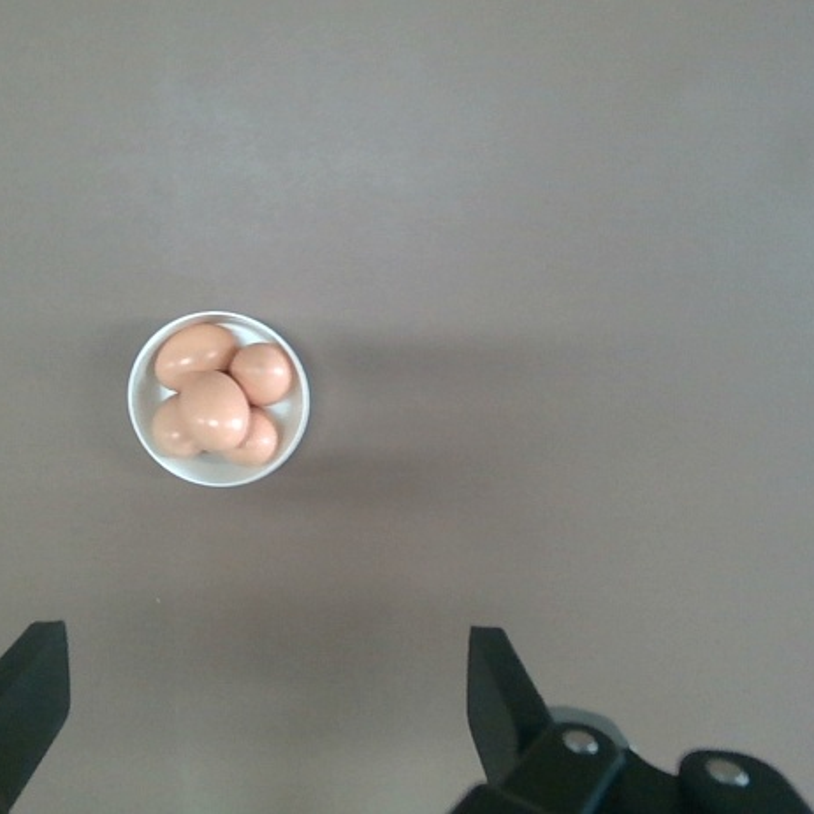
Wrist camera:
**Question:** Turn this picture through a half turn: is the bowl at pixel (204, 470) then on the left or right of it? Format: JSON
**Answer:** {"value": "right"}

**Question:** Pushing the bowl at pixel (204, 470) from its left side in the image, would it travel toward the middle or the edge of the photo? Format: JSON
**Answer:** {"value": "the middle"}

